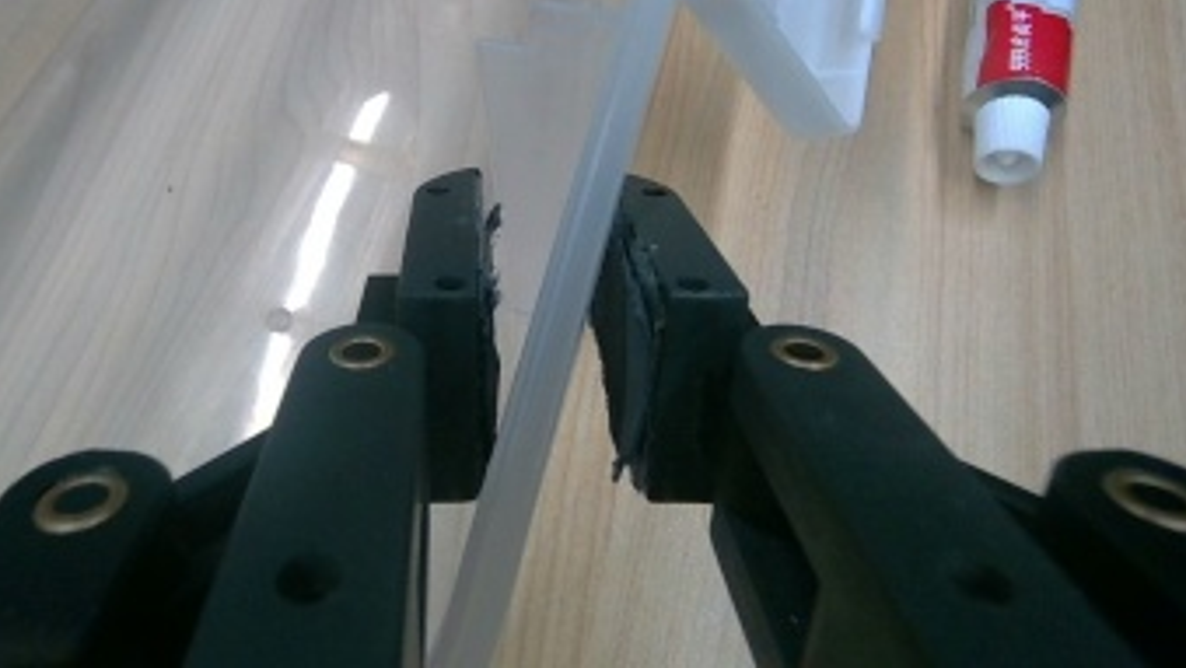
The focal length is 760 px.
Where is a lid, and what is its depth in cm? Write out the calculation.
Pixel: (1012, 117)
Edges: (1011, 96), (1011, 183)
Apparent size = 183 - 96 = 87 px
Real size ≈ 2.1 cm
Depth = focal length × real size / apparent size = 760 × 2.1 / 87 = 18.3 cm
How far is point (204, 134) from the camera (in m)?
0.21
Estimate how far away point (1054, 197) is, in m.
0.18
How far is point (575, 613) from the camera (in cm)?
15.0
